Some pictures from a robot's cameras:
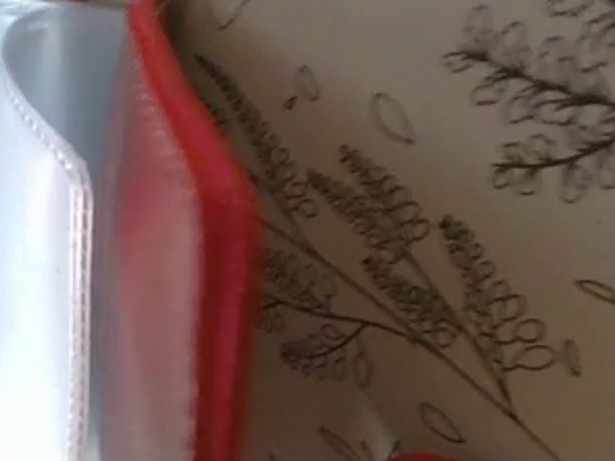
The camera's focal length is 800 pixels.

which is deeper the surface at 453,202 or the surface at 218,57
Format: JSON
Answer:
{"estimate": "surface at 218,57"}
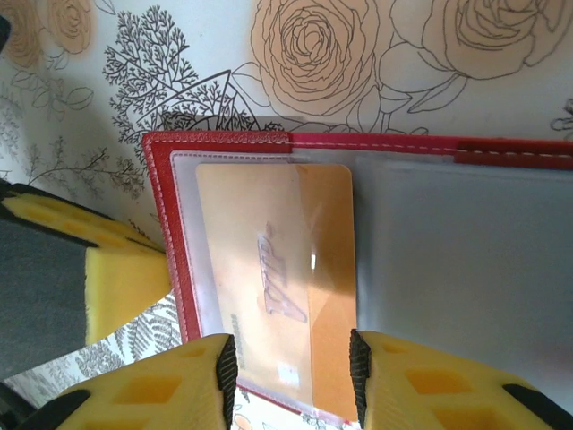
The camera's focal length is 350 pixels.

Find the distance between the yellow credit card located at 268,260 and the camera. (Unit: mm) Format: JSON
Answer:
{"estimate_mm": 111}
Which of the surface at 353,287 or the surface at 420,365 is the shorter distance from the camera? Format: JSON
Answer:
{"estimate": "surface at 420,365"}
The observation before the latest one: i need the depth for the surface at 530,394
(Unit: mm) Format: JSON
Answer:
{"estimate_mm": 88}
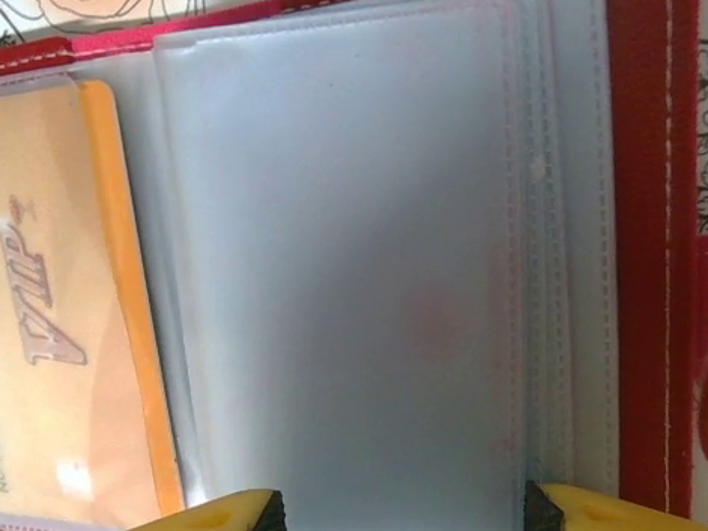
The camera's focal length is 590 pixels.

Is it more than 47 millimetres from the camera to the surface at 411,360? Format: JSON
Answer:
{"estimate": true}
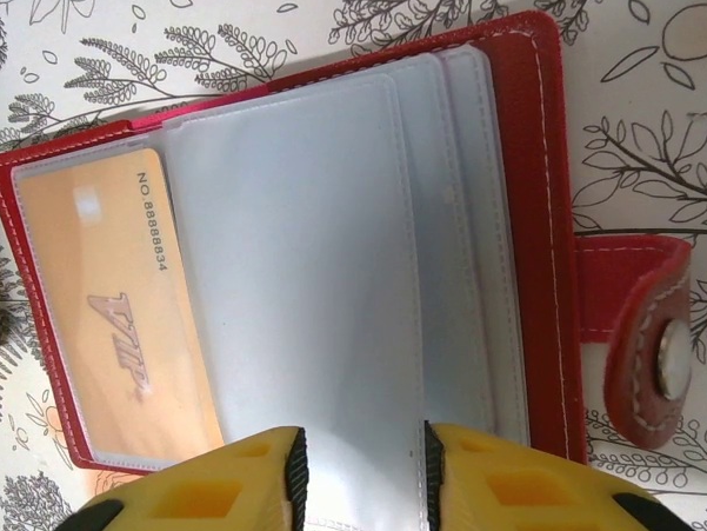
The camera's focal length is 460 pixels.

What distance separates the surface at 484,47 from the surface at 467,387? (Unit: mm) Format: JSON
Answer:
{"estimate_mm": 69}
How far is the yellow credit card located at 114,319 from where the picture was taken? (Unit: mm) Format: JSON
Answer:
{"estimate_mm": 131}
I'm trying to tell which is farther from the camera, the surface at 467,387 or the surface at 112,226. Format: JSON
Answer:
{"estimate": "surface at 112,226"}
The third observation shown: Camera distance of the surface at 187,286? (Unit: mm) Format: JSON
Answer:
{"estimate_mm": 105}
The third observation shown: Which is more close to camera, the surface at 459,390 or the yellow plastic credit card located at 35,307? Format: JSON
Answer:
{"estimate": "surface at 459,390"}
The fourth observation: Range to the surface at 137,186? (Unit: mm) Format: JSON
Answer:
{"estimate_mm": 116}
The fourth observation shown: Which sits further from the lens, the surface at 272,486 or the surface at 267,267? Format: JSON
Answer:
{"estimate": "surface at 267,267"}
